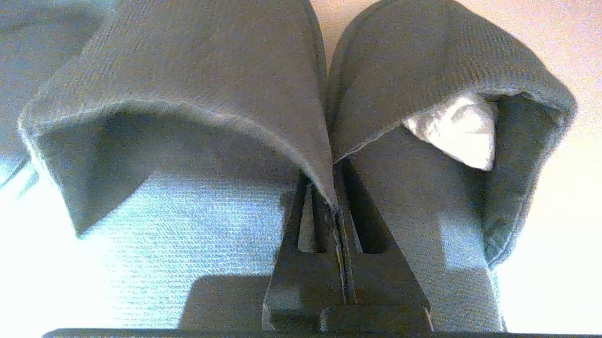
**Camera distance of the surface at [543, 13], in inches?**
In this image, the depth of the surface at [543, 13] is roughly 12.9 in.

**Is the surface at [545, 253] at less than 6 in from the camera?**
No.

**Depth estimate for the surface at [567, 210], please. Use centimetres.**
In camera coordinates, the surface at [567, 210] has a depth of 26.0 cm.

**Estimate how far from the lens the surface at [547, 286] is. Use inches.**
The distance from the camera to the surface at [547, 286] is 9.4 in.

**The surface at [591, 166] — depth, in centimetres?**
The distance between the lens and the surface at [591, 166] is 27.6 cm.

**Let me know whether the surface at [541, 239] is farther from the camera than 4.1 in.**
Yes.

